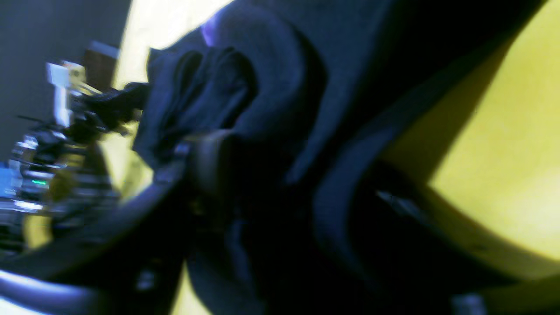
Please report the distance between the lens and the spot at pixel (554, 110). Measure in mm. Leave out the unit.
68
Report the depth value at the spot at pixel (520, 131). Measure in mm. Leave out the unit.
74
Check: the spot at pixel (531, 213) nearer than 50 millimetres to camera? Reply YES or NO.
NO
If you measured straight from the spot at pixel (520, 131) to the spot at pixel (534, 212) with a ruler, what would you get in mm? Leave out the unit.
25
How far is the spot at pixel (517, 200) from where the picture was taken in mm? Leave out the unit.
72
